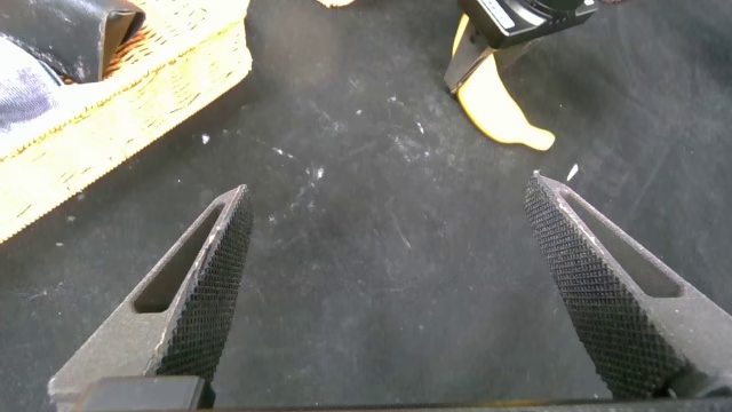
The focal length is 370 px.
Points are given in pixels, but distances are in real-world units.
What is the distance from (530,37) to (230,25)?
0.211 metres

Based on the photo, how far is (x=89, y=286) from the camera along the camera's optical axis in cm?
23.1

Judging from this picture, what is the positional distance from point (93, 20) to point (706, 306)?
1.020 feet

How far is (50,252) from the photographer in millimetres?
234

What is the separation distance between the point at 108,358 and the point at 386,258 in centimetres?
22.4

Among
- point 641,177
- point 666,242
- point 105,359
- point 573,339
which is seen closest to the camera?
point 105,359

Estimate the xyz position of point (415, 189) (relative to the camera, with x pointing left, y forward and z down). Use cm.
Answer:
(-4.7, 30.2, -1.2)

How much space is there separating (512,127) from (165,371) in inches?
13.05

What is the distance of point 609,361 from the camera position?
0.083 meters

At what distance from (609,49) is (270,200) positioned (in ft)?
1.354

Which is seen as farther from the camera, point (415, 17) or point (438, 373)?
point (415, 17)

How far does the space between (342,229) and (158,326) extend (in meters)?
0.212

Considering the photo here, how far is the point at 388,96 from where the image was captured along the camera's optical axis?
0.331m

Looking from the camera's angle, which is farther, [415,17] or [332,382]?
[415,17]

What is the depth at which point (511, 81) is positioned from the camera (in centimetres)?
36.8

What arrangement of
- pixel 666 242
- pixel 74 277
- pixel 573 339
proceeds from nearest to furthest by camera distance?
pixel 74 277 → pixel 573 339 → pixel 666 242

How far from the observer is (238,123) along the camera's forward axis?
0.960 ft

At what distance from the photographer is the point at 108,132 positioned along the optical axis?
0.237m

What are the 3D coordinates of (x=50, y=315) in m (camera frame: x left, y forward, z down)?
(0.186, 0.221, 0.067)

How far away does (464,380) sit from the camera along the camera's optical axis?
254 millimetres

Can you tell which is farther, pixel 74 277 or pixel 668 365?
pixel 74 277

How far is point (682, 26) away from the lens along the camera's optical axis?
0.454 metres

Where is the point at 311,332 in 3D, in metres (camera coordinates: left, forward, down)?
(0.031, 0.246, 0.085)
